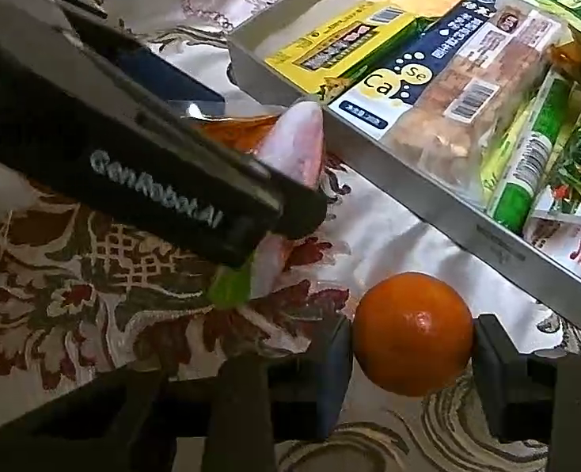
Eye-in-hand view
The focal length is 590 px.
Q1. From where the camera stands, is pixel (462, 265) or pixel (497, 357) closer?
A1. pixel (497, 357)

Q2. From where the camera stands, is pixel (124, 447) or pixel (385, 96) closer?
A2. pixel (124, 447)

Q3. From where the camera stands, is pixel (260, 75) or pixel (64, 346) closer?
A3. pixel (64, 346)

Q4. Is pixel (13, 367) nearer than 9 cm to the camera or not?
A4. No

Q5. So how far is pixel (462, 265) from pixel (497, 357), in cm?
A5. 13.1

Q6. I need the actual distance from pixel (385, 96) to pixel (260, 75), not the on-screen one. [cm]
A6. 6.5

